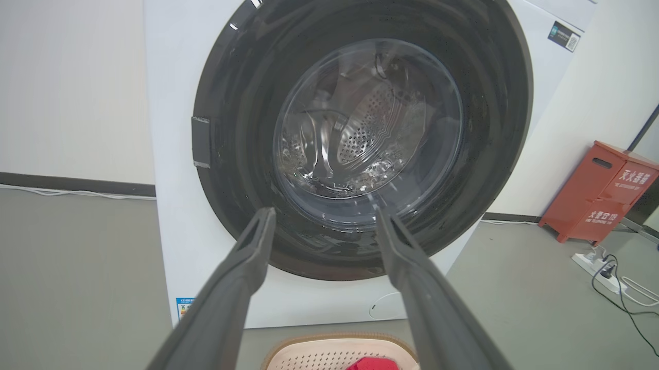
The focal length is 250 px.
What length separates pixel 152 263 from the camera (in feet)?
2.324

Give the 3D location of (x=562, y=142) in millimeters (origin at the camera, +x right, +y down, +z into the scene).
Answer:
(1250, -282, 1292)

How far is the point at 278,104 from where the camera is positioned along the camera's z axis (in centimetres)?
34.1

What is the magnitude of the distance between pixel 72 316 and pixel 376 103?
772 millimetres

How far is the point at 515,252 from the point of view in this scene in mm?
1231

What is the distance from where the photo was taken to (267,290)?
0.535 meters

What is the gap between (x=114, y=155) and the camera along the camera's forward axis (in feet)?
3.153

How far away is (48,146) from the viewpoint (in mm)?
899

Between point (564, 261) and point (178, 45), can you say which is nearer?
point (178, 45)

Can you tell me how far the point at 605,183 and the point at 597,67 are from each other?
0.610 metres

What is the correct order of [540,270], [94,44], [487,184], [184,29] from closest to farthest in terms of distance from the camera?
[184,29], [487,184], [94,44], [540,270]

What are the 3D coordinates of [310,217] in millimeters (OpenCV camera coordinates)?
(-31, 40, 448)

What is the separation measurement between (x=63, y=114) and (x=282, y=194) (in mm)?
1009

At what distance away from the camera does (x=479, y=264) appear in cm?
107.8

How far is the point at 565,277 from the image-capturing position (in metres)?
1.131

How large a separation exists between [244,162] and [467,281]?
0.974 meters

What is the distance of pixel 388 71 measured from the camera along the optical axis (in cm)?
35.7

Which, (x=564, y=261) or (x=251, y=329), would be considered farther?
(x=564, y=261)

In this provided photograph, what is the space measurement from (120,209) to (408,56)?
3.312 feet

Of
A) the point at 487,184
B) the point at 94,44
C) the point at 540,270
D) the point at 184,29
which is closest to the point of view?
the point at 184,29

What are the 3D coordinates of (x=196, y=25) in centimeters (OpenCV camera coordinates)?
(-14.4, -18.8, 27.5)

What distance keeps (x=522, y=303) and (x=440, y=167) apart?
2.725 ft

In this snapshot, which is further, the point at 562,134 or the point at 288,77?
the point at 562,134
